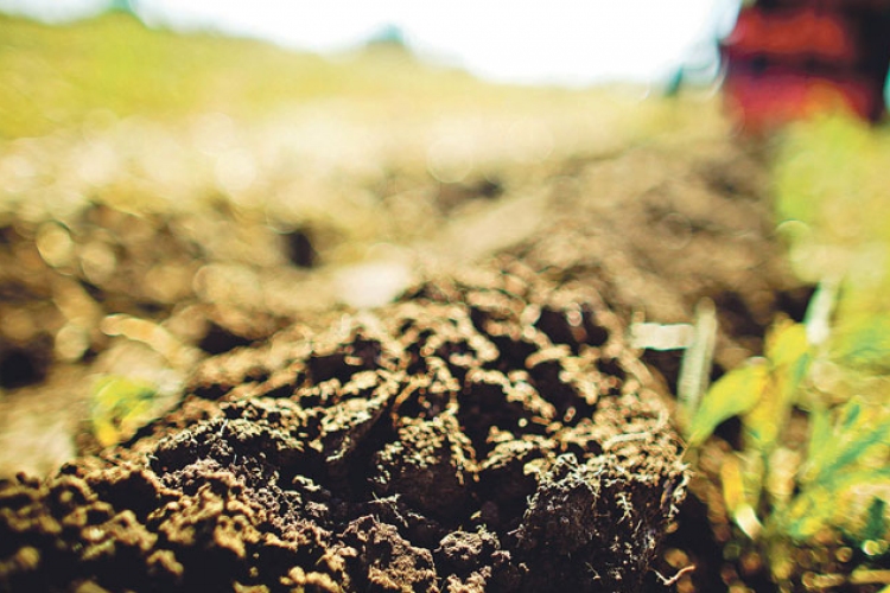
Depth of the green plant sprout at (120,407) from the viewer?
Approximately 27.7 centimetres.
Depth of the green leaf at (729,399) from the viewer?
Approximately 27.5 centimetres.
Depth of the point at (278,444) from the viewer?
Approximately 24.6 centimetres.
